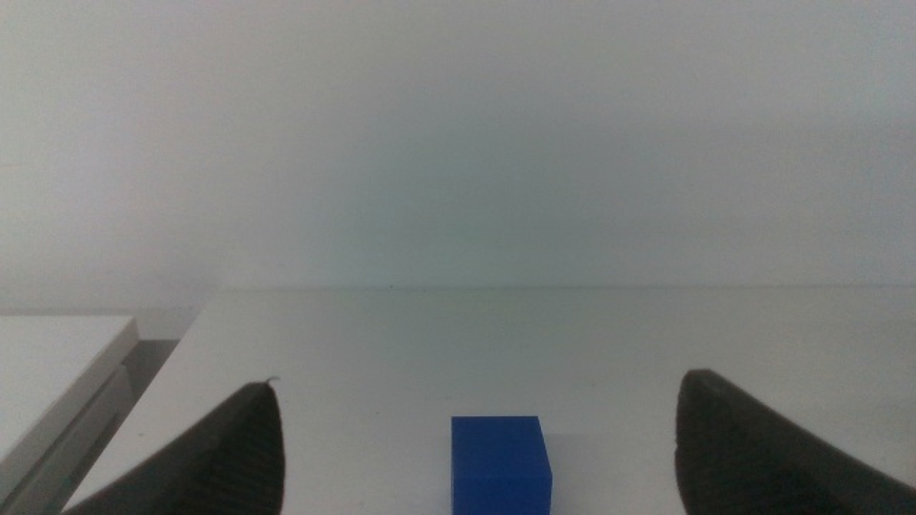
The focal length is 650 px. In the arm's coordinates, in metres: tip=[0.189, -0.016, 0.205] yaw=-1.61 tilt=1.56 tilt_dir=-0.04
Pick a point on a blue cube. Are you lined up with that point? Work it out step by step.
Blue cube: pixel (501, 465)
Spot straight below the gripper: below the picture
Offset right in the picture ≈ 0.022 m
Offset up in the picture ≈ 0.168 m
Picture right, in the arm's axes = (cos(yaw), sin(yaw)) = (cos(-1.61), sin(-1.61)) = (-0.039, -0.999)
Picture up, in the arm's axes = (-sin(yaw), cos(yaw)) = (0.999, -0.039)
Move = offset right · picture right + offset up · picture up = 0.022 · (-0.039, -0.999) + 0.168 · (0.999, -0.039) = (0.167, -0.029) m
Goal = tip + move = (0.189, -0.016) + (0.167, -0.029) = (0.356, -0.045) m
Distance to move = √(0.167² + (-0.029)²) = 0.169 m
Lined up (within 0.02 m)? 0.169 ≥ 0.02, so no
